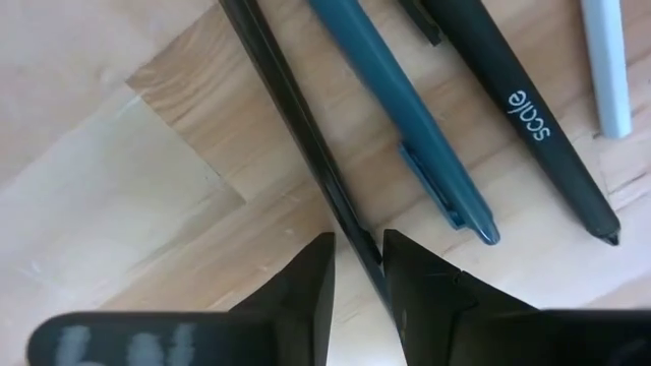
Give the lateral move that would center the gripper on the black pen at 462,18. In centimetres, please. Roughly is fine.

right by 2cm

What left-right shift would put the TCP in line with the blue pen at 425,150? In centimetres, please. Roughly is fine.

right by 2cm

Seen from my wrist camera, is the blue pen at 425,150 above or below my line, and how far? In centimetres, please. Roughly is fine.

up by 3cm

